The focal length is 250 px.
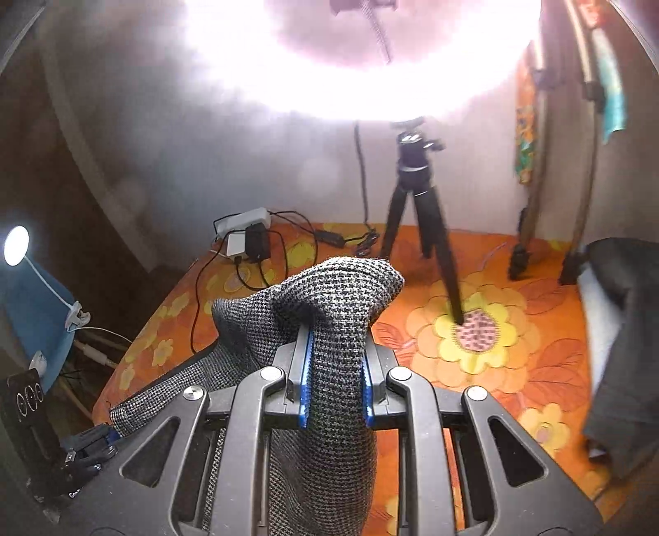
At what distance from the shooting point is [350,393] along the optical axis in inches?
3.11

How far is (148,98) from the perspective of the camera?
0.435 metres

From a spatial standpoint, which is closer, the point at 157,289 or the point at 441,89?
the point at 441,89

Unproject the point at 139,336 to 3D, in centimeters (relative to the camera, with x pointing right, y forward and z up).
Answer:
(-42.4, 43.5, -16.5)

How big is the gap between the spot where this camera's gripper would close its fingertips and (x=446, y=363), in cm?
17.4

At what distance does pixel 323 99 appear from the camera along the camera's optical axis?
1.013 ft

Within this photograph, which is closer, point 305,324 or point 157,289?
point 305,324

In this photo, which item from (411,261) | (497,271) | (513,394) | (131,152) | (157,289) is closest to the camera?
(513,394)

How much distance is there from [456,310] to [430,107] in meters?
0.247

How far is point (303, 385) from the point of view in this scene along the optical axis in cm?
6.9

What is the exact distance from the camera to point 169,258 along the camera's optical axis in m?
1.191

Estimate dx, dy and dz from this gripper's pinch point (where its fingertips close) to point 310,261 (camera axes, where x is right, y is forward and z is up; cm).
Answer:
(-3.3, 29.8, 3.8)

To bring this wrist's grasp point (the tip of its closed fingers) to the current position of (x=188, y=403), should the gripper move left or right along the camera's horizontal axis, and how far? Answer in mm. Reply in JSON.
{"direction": "left", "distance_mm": 40}

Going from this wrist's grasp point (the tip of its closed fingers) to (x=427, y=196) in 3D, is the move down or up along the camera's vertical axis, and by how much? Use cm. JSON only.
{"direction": "up", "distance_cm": 9.5}

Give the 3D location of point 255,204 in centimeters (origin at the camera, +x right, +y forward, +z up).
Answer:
(-16.5, 54.4, 13.0)

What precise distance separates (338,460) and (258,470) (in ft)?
0.156

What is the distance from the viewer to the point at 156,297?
1.210 meters

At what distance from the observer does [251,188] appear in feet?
1.678

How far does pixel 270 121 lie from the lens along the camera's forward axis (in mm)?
371

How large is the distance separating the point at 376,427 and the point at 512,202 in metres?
0.359

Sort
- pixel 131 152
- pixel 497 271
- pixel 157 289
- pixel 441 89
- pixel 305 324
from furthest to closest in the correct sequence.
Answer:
pixel 157 289 > pixel 131 152 > pixel 497 271 > pixel 441 89 > pixel 305 324

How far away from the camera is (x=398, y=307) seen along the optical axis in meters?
0.305

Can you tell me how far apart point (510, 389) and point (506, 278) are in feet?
0.495

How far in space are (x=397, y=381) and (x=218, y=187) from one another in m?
0.611

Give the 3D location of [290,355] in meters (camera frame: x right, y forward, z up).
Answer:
(-0.014, 0.085, -0.033)

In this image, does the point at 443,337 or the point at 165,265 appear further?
the point at 165,265

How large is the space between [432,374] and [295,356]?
0.673 ft
